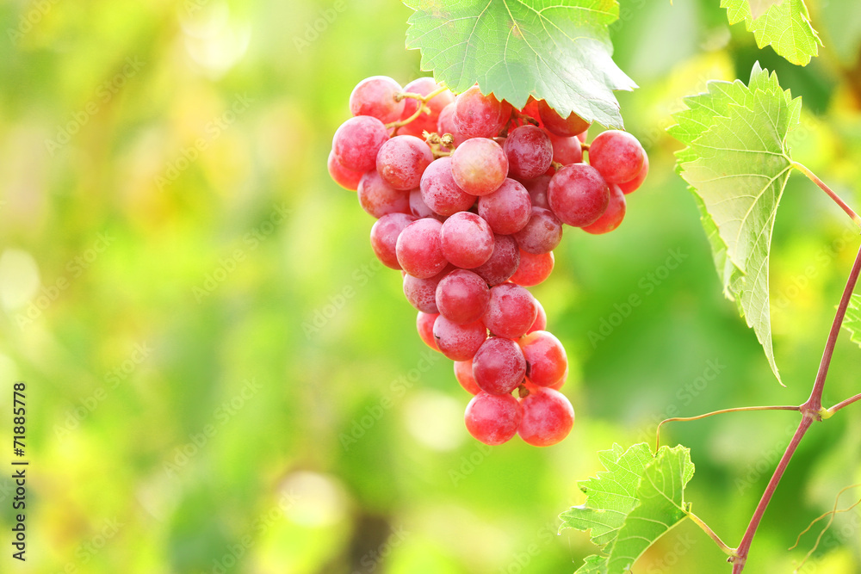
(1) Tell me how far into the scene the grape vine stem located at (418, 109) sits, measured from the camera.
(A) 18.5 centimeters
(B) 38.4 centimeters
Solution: (B) 38.4 centimeters
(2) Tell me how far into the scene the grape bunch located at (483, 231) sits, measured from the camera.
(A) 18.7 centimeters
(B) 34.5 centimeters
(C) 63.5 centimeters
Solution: (B) 34.5 centimeters
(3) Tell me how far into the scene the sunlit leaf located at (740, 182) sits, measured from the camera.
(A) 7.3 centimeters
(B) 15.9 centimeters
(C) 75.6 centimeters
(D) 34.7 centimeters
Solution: (D) 34.7 centimeters
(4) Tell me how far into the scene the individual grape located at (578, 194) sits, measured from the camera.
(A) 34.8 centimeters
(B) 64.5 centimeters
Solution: (A) 34.8 centimeters
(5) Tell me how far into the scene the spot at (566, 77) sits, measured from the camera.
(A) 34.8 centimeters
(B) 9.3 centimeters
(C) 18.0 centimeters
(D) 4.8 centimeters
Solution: (A) 34.8 centimeters
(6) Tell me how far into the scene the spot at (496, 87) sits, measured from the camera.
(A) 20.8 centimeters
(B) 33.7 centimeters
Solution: (B) 33.7 centimeters
